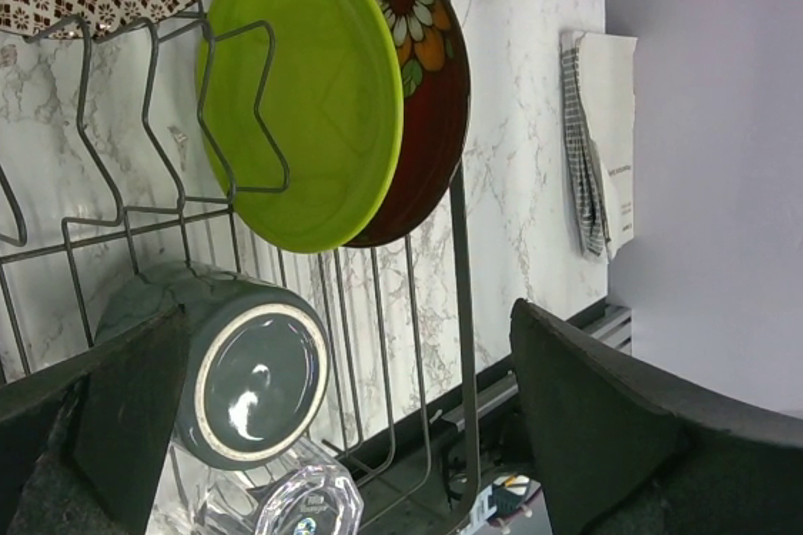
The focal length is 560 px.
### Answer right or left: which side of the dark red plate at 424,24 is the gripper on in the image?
left

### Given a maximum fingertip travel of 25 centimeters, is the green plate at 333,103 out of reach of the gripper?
no

